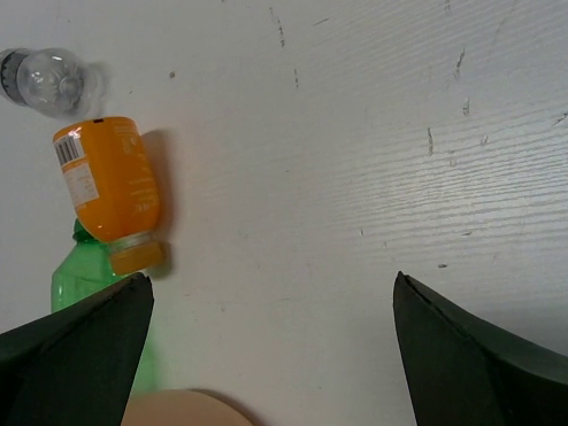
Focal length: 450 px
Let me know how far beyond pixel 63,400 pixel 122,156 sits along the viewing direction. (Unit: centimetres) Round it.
25 centimeters
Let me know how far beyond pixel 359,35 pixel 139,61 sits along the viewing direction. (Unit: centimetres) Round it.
13 centimeters
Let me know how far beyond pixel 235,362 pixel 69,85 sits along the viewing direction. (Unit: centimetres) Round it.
10 centimeters
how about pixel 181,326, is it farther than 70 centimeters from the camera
No
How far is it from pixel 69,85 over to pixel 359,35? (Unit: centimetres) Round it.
28 centimeters
